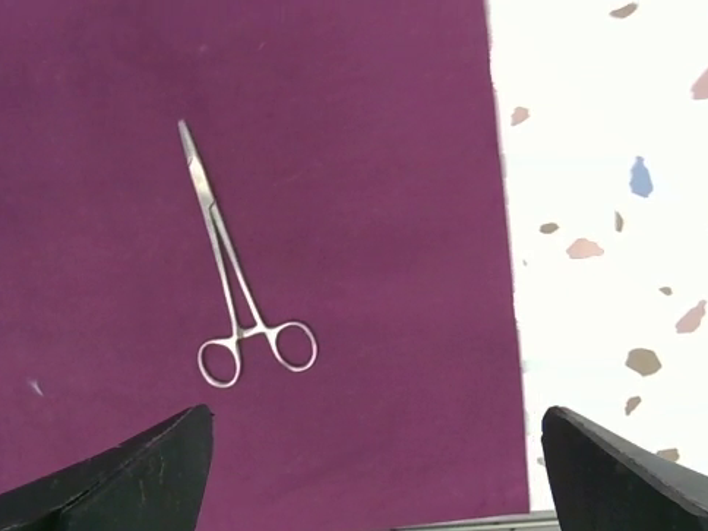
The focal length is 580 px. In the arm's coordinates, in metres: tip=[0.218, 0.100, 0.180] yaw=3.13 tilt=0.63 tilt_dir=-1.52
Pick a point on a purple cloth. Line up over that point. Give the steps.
Purple cloth: pixel (338, 110)
Where the gripper would land: (394, 308)
Gap right in the image ≈ -0.028 m
Gap up in the image ≈ 0.101 m
Image right, in the arm's axes = (cos(yaw), sin(yaw)) = (cos(3.13), sin(3.13)) = (-1.000, 0.012)
Image up, in the arm's axes = (-sin(yaw), cos(yaw)) = (-0.012, -1.000)
Move = gap right * image right + gap up * image up = -0.028 * (-1.000, 0.012) + 0.101 * (-0.012, -1.000) = (0.027, -0.101) m
Target = tip + move = (0.218, 0.100) + (0.027, -0.101) = (0.245, -0.001) m
Length of the move = sqrt(0.027^2 + (-0.101)^2) = 0.105 m
Already lined up (within 0.02 m)? 0.105 >= 0.02, so no
